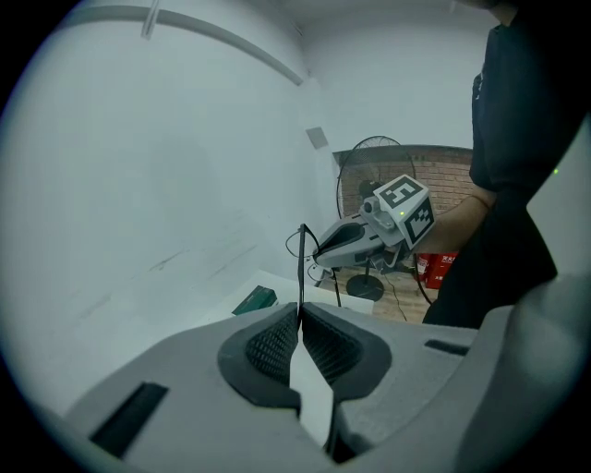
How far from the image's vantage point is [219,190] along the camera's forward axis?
1.783ft

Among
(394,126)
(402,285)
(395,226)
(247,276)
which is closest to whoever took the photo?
(395,226)

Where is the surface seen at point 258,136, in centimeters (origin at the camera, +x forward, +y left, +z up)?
(67.9, 22.1, 56.0)

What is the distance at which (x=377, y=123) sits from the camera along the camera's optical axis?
948mm

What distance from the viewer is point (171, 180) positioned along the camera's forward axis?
37.3cm

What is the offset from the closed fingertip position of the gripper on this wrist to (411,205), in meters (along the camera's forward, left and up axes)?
(0.037, -0.137, 0.091)

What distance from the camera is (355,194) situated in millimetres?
1470

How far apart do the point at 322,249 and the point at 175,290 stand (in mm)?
561

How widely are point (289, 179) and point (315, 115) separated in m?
0.798

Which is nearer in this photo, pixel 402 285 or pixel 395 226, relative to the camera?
pixel 395 226

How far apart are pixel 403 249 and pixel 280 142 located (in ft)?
3.183

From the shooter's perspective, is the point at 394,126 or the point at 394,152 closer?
the point at 394,126

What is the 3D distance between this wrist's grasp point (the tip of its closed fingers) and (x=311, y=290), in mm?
550

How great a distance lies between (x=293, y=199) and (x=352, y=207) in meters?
0.848

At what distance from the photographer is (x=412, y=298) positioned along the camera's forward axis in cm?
129.3

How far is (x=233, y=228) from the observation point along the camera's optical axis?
0.623m

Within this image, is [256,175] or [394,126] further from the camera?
[394,126]

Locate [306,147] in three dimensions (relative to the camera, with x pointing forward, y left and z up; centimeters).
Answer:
(113.0, -8.0, 78.8)

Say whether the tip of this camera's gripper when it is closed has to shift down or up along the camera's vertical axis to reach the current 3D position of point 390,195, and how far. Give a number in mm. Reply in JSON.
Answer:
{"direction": "up", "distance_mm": 114}

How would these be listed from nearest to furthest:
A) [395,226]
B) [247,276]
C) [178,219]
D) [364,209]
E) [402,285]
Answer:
[395,226]
[364,209]
[178,219]
[247,276]
[402,285]

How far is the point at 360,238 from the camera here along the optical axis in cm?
20.5

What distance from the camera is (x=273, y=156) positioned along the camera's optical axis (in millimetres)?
809

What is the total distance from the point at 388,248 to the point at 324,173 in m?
1.343

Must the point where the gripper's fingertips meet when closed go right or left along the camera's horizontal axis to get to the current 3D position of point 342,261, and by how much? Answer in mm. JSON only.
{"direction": "right", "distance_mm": 61}

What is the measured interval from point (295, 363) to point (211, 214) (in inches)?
24.90

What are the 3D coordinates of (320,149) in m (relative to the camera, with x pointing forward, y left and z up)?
(1.259, -0.237, 0.861)

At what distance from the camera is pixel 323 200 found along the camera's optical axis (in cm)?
148.9
